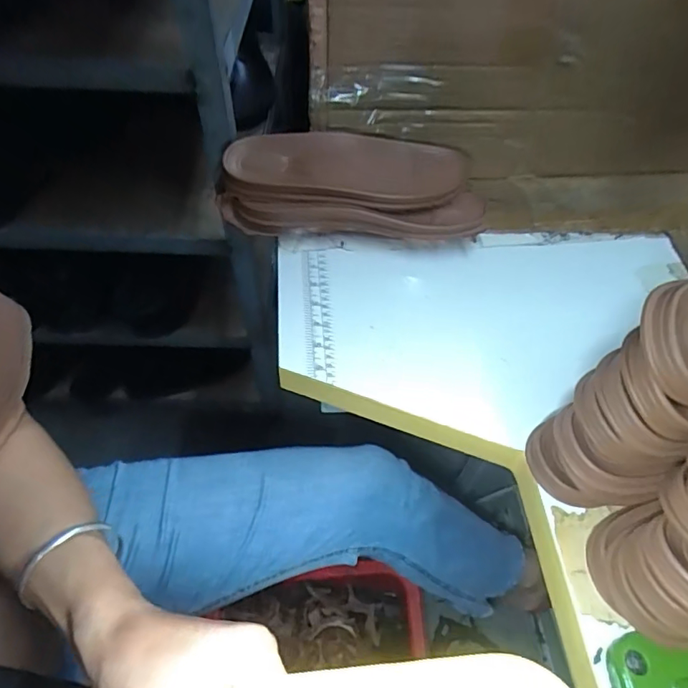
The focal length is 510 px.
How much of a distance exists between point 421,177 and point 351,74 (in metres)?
0.143

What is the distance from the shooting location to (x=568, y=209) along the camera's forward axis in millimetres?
622

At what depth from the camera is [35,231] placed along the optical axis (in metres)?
0.744

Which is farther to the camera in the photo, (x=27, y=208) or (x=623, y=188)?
(x=27, y=208)

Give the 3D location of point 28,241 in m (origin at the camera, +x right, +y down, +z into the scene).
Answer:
(-0.464, -0.150, 0.751)

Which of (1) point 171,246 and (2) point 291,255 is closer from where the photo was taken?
(2) point 291,255

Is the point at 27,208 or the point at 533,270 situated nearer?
the point at 533,270

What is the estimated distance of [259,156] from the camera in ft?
1.876

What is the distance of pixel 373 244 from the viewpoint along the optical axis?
56.7 centimetres

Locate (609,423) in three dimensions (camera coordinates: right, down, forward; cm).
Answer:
(17.7, 5.3, 34.0)

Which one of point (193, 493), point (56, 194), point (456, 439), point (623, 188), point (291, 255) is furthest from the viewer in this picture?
point (56, 194)

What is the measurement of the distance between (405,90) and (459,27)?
9.3 cm

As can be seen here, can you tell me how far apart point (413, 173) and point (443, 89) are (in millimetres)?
109

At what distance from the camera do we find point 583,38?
57.6 centimetres

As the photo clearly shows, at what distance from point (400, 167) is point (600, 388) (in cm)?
34.1

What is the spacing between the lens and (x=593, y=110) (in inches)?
24.48

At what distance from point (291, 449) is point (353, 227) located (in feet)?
0.836

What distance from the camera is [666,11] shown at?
0.544m

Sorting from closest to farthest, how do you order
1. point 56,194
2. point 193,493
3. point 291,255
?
point 193,493 → point 291,255 → point 56,194

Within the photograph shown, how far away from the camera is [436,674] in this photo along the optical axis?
0.323ft

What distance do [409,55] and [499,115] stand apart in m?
0.127

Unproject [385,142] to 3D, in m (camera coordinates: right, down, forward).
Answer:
(0.048, -0.235, 0.594)

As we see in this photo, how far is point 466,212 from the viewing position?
535mm
